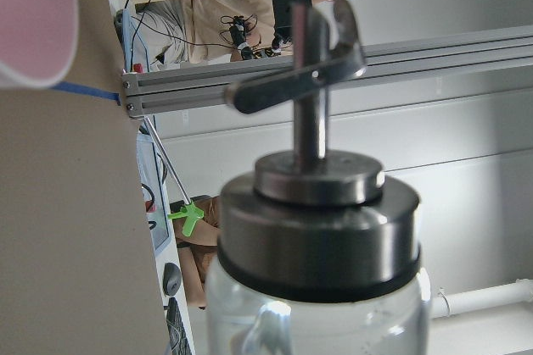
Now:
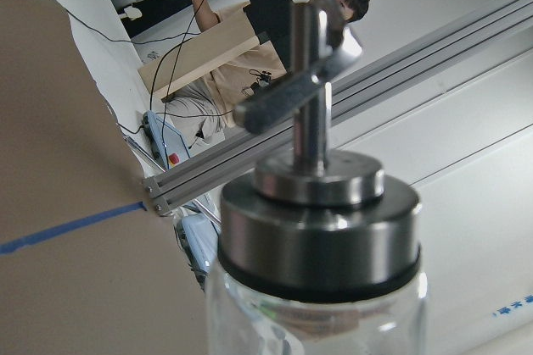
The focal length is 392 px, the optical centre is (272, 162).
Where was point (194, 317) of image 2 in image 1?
[136, 229]
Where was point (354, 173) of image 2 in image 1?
moved
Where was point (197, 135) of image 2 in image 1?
[157, 57]
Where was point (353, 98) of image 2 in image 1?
hidden
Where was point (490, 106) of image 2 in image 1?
[426, 133]
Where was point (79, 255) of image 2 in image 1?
[57, 119]
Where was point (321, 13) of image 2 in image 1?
moved
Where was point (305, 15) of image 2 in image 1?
moved
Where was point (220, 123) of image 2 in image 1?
[183, 54]
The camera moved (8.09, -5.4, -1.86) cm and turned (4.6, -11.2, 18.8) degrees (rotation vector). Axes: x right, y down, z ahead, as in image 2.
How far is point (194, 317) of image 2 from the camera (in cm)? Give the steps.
In image 1: (136, 229)
Lens distortion: small
Corrected for the turn = (136, 229) rotated by (-4.6, 11.2, -18.8) degrees = (247, 285)
Shift in x = 247 - 194 = 53 px
Pixels from centre = 247 - 272 = -25 px
Depth = (focal length * move right - pixels from centre * move ahead) / shift = (392 * 8.09 - (-25) * (-1.86)) / 53 = (3171.28 - 46.5) / 53 = 3124.78 / 53 = 59.0 cm
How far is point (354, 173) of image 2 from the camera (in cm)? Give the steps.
In image 1: it moved, so can't triangulate
Estimated depth ≈ 12.8 cm
